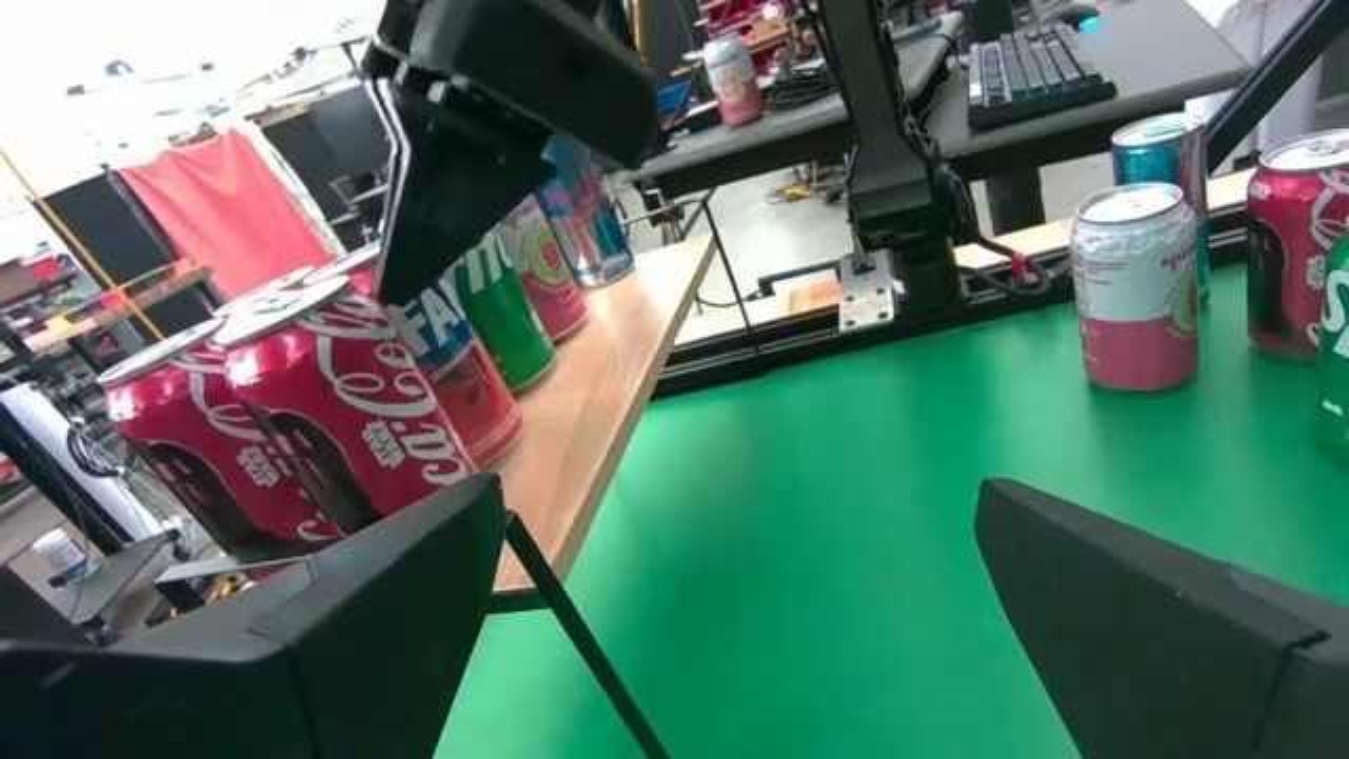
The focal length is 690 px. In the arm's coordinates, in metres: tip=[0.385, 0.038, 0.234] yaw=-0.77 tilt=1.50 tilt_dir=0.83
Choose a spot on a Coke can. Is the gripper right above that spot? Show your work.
Coke can: pixel (325, 378)
Where the gripper would land: below the image
Error right in the image: about -0.155 m
Error up in the image: about 0.149 m
Image right, in the arm's axes = (cos(yaw), sin(yaw)) = (cos(-0.77), sin(-0.77)) = (0.718, -0.696)
Image up, in the arm's axes = (-sin(yaw), cos(yaw)) = (0.696, 0.718)
Move = error right * image right + error up * image up = -0.155 * (0.718, -0.696) + 0.149 * (0.696, 0.718) = (-0.008, 0.215) m
Goal = tip + move = (0.385, 0.038) + (-0.008, 0.215) = (0.377, 0.253) m
Distance to move = sqrt((-0.008)^2 + 0.215^2) = 0.215 m
Lined up (within 0.02 m)? 0.215 >= 0.02, so no
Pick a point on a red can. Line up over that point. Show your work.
Red can: pixel (180, 418)
Where the gripper would land: below the image
Error right in the image: about -0.230 m
Error up in the image: about 0.159 m
Image right, in the arm's axes = (cos(yaw), sin(yaw)) = (cos(-0.77), sin(-0.77)) = (0.718, -0.696)
Image up, in the arm's axes = (-sin(yaw), cos(yaw)) = (0.696, 0.718)
Move = error right * image right + error up * image up = -0.230 * (0.718, -0.696) + 0.159 * (0.696, 0.718) = (-0.054, 0.274) m
Goal = tip + move = (0.385, 0.038) + (-0.054, 0.274) = (0.331, 0.312) m
Distance to move = sqrt((-0.054)^2 + 0.274^2) = 0.279 m
Lined up before the move (within 0.02 m)? 0.279 >= 0.02, so no
